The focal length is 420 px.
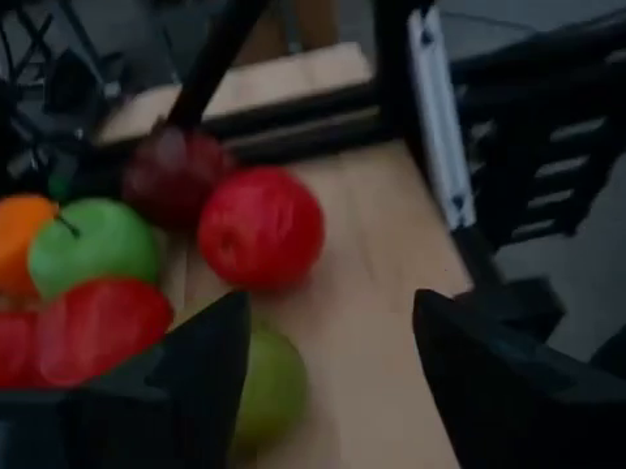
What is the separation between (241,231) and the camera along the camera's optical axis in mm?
252

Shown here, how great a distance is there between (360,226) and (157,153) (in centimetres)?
16.3

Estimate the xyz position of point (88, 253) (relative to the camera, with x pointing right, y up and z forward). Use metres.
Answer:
(-0.145, -0.012, 0.266)

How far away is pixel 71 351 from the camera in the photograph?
0.709ft

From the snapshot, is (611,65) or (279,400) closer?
(279,400)

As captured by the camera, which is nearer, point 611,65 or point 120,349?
point 120,349

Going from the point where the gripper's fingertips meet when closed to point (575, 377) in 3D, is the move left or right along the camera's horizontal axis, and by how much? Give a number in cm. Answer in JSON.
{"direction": "right", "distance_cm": 3.3}

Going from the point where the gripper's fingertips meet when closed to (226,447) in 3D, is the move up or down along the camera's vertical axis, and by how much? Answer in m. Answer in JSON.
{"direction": "down", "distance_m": 0.023}

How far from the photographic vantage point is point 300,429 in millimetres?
239

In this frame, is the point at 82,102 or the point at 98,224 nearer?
the point at 98,224

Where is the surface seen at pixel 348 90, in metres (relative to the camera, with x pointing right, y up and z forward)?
(0.035, 0.140, 0.411)

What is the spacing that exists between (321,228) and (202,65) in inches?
6.02

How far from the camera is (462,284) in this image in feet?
0.939

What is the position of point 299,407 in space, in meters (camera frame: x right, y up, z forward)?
(-0.007, -0.091, 0.221)

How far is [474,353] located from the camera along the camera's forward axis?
8.0cm

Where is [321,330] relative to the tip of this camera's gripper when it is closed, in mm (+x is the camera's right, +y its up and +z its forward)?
(-2, -43, 169)

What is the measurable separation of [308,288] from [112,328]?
0.131 m

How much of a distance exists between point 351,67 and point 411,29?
181mm

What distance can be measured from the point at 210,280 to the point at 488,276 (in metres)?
0.197

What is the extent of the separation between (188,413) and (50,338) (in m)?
0.208

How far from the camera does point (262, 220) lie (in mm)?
252

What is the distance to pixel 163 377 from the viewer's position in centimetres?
6.1

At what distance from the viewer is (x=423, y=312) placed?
0.336ft

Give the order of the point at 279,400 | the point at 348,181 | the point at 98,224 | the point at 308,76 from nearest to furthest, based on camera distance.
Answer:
the point at 279,400, the point at 98,224, the point at 348,181, the point at 308,76

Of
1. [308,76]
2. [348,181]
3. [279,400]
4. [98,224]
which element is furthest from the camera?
[308,76]

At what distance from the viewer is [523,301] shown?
0.866 feet

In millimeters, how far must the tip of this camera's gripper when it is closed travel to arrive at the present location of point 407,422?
157
